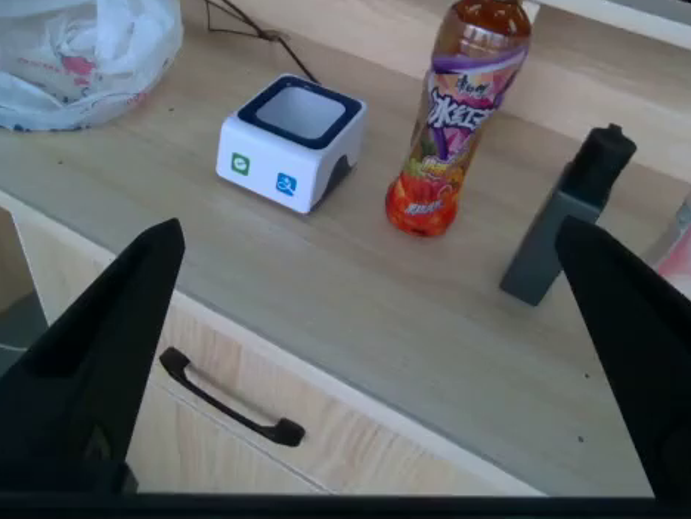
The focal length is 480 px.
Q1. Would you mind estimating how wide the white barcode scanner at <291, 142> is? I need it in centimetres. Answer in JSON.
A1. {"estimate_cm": 12.3}

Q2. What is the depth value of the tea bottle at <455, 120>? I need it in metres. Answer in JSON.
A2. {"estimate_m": 0.355}

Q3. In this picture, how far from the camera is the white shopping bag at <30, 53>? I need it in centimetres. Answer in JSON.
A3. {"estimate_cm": 55.0}

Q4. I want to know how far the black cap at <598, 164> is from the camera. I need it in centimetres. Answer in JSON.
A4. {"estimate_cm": 32.3}

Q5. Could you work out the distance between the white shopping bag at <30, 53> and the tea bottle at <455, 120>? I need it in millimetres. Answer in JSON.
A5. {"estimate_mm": 500}

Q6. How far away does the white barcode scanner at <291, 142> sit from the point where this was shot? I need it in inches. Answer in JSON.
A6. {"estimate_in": 15.7}

